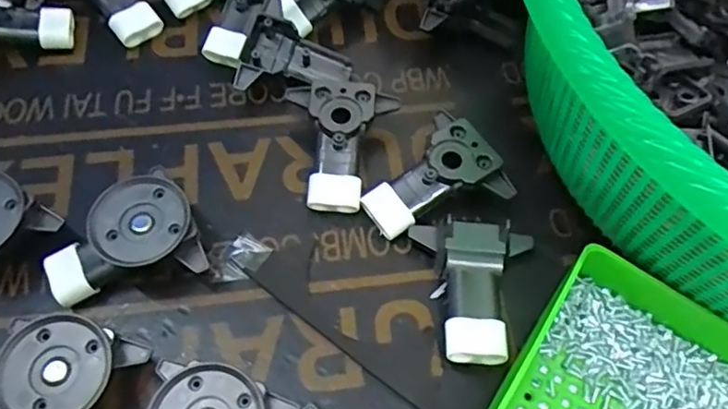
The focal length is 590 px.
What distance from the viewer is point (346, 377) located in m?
0.26

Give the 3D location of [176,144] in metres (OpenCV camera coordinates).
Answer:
(-0.099, -0.032, 0.313)

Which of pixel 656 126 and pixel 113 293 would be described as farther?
pixel 113 293

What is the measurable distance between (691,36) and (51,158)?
31.4cm

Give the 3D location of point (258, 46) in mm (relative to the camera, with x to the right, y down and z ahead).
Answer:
(-58, -88, 328)

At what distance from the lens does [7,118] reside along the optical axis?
315 mm

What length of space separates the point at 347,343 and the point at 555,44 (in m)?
0.15

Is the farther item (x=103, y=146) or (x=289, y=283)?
(x=103, y=146)

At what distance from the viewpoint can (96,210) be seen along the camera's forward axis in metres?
0.26

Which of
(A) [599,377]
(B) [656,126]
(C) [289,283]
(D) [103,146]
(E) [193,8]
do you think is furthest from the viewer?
(E) [193,8]

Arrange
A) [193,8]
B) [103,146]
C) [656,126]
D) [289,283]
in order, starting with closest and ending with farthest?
1. [656,126]
2. [289,283]
3. [103,146]
4. [193,8]

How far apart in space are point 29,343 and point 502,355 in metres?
0.19

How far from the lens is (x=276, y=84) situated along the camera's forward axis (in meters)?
0.33

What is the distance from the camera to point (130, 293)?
270 millimetres

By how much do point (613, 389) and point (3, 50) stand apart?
0.36m

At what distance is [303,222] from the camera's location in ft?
0.96

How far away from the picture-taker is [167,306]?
0.27m

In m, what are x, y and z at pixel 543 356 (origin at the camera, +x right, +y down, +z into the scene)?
(0.077, 0.065, 0.252)

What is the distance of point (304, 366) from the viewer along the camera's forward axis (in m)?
0.26

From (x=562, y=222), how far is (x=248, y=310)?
0.16 meters

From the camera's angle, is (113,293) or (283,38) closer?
(113,293)

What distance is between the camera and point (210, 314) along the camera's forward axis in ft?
0.87

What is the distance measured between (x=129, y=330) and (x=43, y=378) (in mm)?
41
